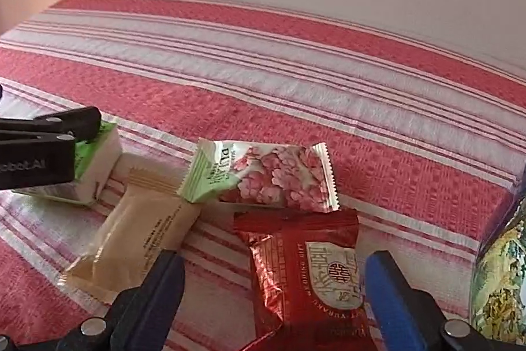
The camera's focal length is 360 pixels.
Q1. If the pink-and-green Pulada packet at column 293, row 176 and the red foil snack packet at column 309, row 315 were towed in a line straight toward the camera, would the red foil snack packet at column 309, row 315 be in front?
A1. yes

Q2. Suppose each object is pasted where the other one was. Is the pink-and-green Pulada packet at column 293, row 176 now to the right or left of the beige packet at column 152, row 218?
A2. left

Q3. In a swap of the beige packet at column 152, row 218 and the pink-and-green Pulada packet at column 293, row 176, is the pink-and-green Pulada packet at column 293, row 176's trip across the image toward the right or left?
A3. left

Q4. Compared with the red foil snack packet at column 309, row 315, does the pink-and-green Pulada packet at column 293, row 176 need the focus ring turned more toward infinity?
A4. yes

